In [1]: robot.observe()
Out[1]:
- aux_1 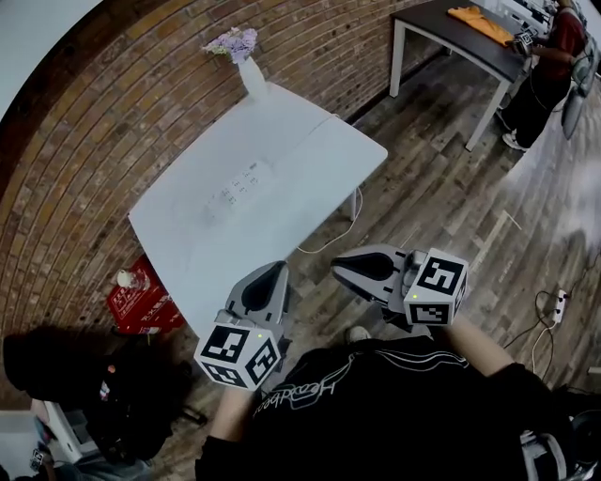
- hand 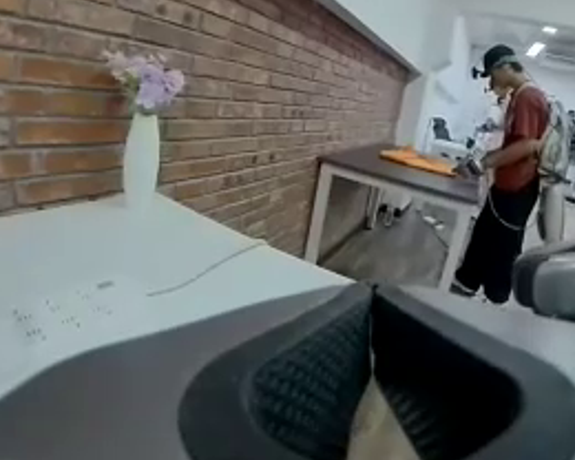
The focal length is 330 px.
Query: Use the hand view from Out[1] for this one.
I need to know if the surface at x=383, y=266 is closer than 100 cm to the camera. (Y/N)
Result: N
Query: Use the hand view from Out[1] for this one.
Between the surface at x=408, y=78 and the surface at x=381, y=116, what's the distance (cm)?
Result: My estimate is 75 cm.
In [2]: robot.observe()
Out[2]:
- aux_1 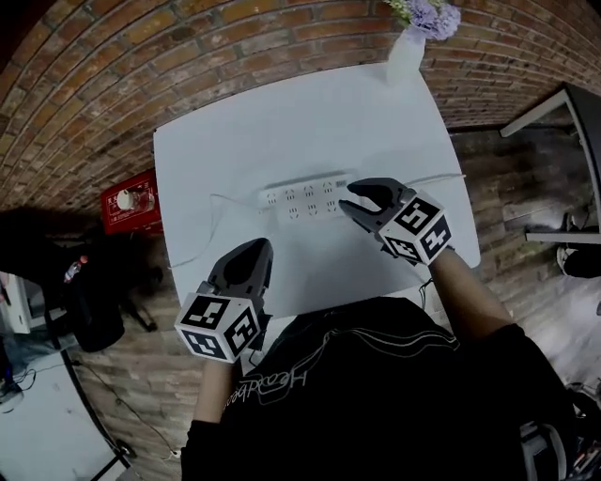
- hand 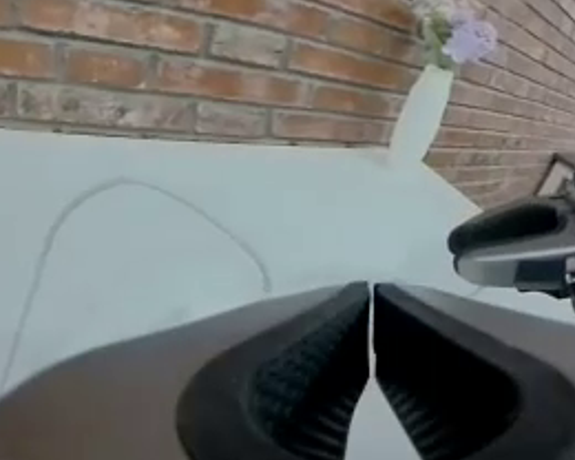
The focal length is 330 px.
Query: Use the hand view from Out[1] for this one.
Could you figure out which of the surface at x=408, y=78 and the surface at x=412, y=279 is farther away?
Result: The surface at x=408, y=78 is further away.
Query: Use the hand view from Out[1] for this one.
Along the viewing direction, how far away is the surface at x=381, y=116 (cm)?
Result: About 242 cm from the camera.
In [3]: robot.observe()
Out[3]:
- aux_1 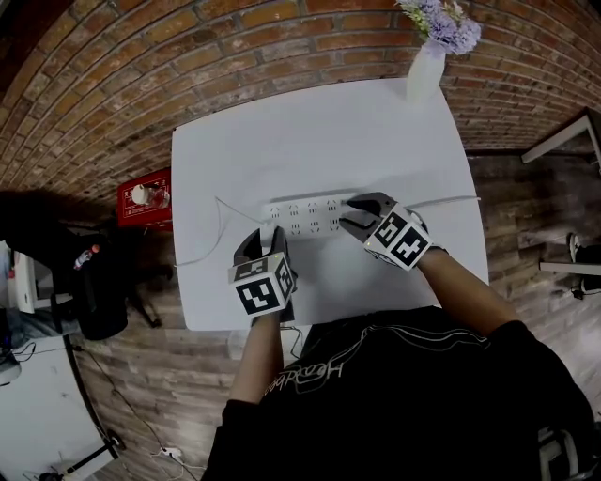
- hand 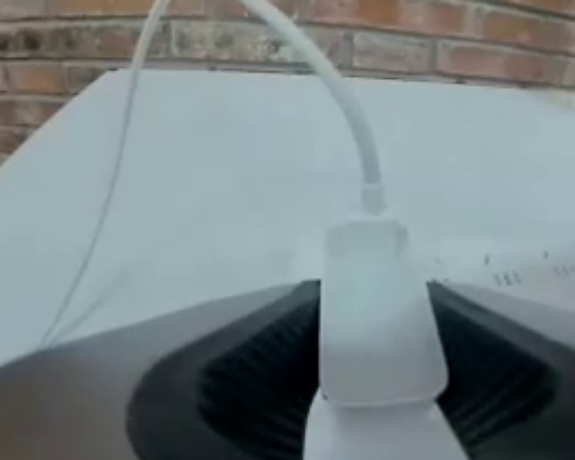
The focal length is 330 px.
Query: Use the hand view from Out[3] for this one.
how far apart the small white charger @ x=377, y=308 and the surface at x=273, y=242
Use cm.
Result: roughly 13 cm
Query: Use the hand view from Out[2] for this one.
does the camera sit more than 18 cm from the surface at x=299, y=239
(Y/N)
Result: Y
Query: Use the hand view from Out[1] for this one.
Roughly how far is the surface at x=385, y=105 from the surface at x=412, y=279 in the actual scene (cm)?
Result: The distance is about 136 cm.
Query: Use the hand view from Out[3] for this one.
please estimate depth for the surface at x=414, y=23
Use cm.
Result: The camera is 35 cm from the surface at x=414, y=23.
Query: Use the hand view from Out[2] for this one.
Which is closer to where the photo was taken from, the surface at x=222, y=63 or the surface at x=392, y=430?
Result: Should be the surface at x=392, y=430.
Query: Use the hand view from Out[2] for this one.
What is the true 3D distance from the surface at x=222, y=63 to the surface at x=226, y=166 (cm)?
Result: Roughly 15 cm.
